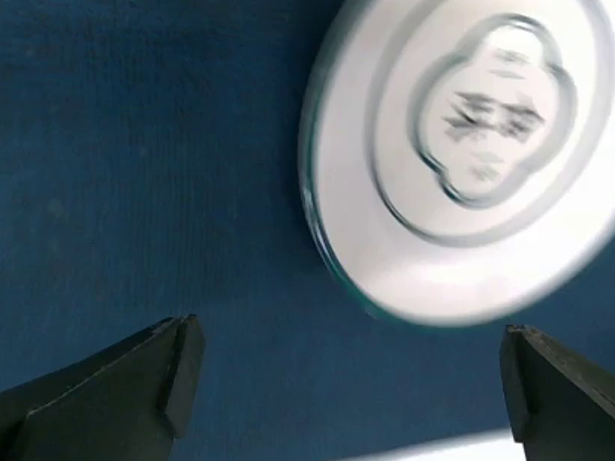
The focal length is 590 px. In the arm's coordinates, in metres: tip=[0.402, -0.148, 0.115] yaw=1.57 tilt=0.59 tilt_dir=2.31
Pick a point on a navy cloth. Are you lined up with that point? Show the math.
Navy cloth: at (103, 63)
Where the gripper would land: (249, 210)
Gap right in the picture: about -0.040 m
Gap up in the picture: about 0.056 m
Picture right, in the arm's axes = (cos(yaw), sin(yaw)) = (cos(1.57), sin(1.57)) = (0.001, 1.000)
Picture up, in the arm's axes = (-sin(yaw), cos(yaw)) = (-1.000, 0.001)
Move = gap right * picture right + gap up * picture up = -0.040 * (0.001, 1.000) + 0.056 * (-1.000, 0.001) = (-0.056, -0.040) m
New position = tip + move = (0.402, -0.148) + (-0.056, -0.040) = (0.346, -0.188) m
Distance to move = sqrt((-0.056)^2 + (-0.040)^2) = 0.069 m
Lined up (within 0.02 m)? 0.069 >= 0.02, so no
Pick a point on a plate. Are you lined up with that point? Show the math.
Plate: at (499, 74)
Where the gripper would land: (249, 210)
Gap right in the picture: about 0.105 m
Gap up in the picture: about 0.042 m
Picture right, in the arm's axes = (cos(yaw), sin(yaw)) = (cos(1.57), sin(1.57)) = (0.001, 1.000)
Picture up, in the arm's axes = (-sin(yaw), cos(yaw)) = (-1.000, 0.001)
Move = gap right * picture right + gap up * picture up = 0.105 * (0.001, 1.000) + 0.042 * (-1.000, 0.001) = (-0.042, 0.105) m
New position = tip + move = (0.402, -0.148) + (-0.042, 0.105) = (0.360, -0.043) m
Distance to move = sqrt((-0.042)^2 + 0.105^2) = 0.113 m
Lined up (within 0.02 m)? 0.113 >= 0.02, so no
